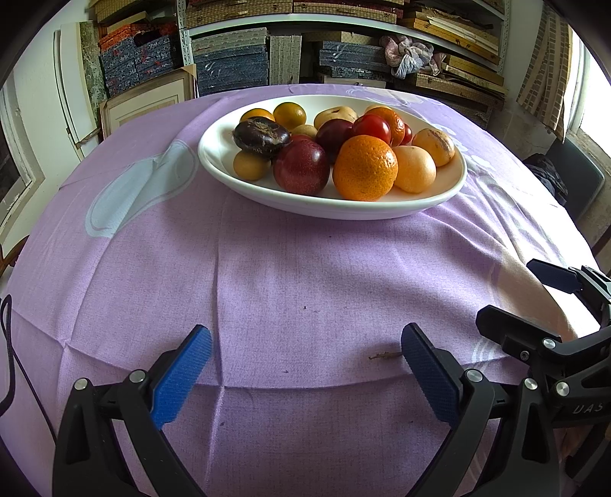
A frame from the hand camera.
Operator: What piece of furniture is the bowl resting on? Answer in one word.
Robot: Table
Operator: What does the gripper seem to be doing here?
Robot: It seems to be reaching toward a bowl of fruit, with nothing held between its fingers yet.
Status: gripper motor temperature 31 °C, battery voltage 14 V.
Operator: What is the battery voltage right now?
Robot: 14 V
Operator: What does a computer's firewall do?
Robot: It filters network traffic to block unwanted connections.
Operator: Next: pixel (x=346, y=440) or the tablecloth at pixel (x=267, y=275), which is closer to the camera? Answer in a sentence.
Robot: Comparing pixel (x=346, y=440) with the tablecloth at pixel (x=267, y=275), the nearer to the camera is pixel (x=346, y=440).
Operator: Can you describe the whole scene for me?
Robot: A white oval bowl filled with various round fruits, including an orange one and some dark red ones, sits on a purple cloth. Two dark gripper fingers with blue pads reach in from the bottom of the view. Behind the table are shelves stacked with boxes and other items, and there is a bright window with a curtain on the right.
Operator: What is the true 3D distance from pixel (x=346, y=440) to the tablecloth at pixel (x=267, y=275)? Tell me briefly.
Robot: Straight-line distance, pixel (x=346, y=440) to the tablecloth at pixel (x=267, y=275): 10.1 centimetres.
